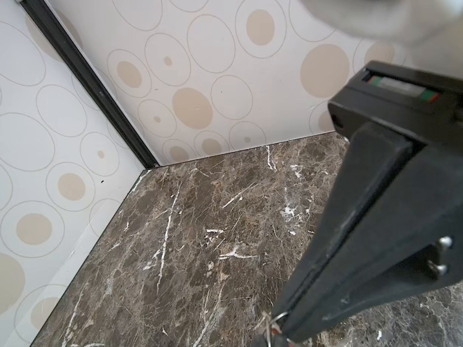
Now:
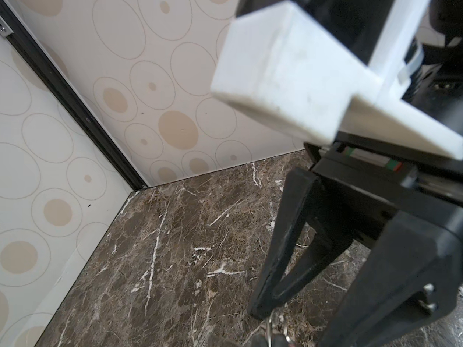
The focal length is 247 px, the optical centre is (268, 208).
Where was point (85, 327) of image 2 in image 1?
[98, 301]
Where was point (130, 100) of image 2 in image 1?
[144, 75]
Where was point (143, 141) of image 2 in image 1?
[156, 119]
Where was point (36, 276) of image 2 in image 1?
[50, 248]
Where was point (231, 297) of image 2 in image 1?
[243, 281]
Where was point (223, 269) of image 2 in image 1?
[235, 252]
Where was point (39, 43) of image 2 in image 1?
[53, 11]
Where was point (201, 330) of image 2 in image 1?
[213, 312]
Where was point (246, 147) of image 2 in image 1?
[261, 130]
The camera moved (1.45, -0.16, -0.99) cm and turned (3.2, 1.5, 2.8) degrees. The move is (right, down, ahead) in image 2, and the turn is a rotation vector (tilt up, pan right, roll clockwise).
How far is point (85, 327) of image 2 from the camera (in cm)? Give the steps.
Same point in image 1: (98, 301)
Lens distortion: small, but non-square pixels can throw off triangulation
Depth by eye: about 43.3 cm
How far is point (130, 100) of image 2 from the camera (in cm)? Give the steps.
Same point in image 1: (144, 75)
Lens distortion: small, but non-square pixels can throw off triangulation
Depth by eye: about 60.7 cm
